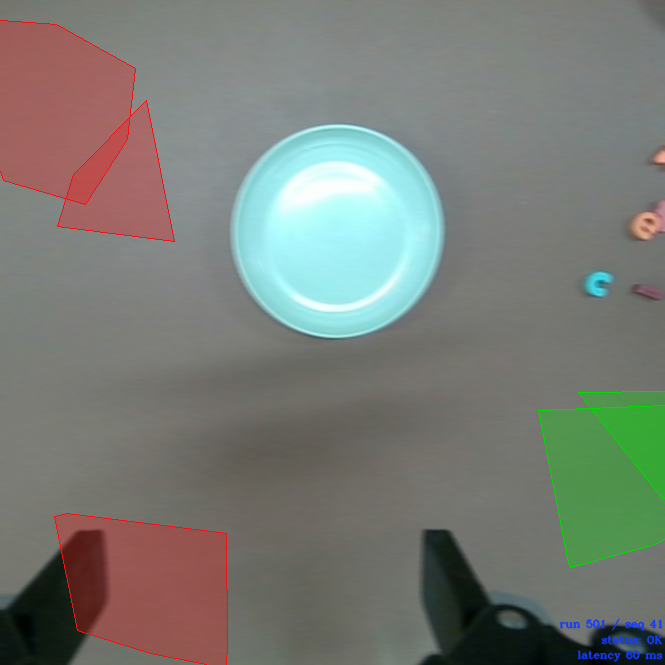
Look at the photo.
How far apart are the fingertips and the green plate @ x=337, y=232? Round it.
roughly 40 cm

